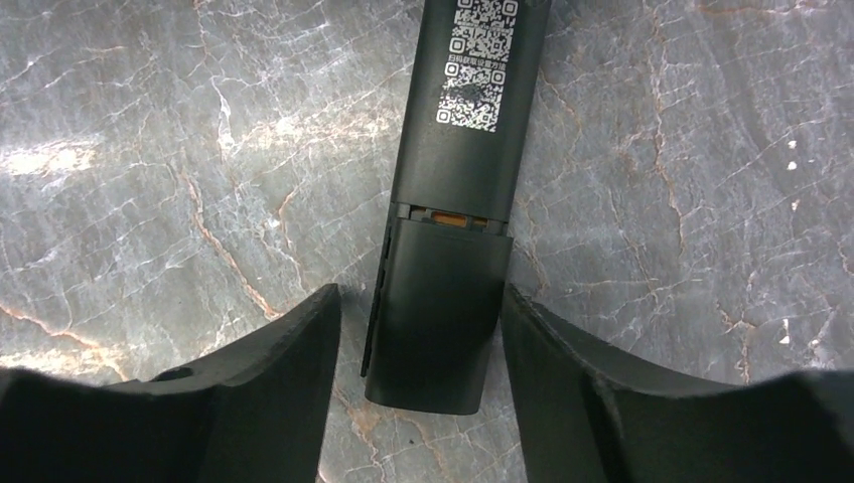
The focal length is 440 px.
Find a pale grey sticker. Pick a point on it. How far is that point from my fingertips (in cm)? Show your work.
Where the fingertips would meet: at (420, 292), depth ≈ 15.0 cm
Pale grey sticker: at (466, 100), depth ≈ 13.4 cm
Forward = object depth - fingertip depth = 13.4 - 15.0 = -1.6 cm
Right of the fingertips ≈ 1.5 cm
Down from the fingertips ≈ -6.1 cm
Total distance = √(forward² + right² + down²) = √((-1.6)² + 1.5² + (-6.1)²) = 6.5 cm
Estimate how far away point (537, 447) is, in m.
0.10
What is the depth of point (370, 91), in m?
0.15
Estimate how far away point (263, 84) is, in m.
0.15
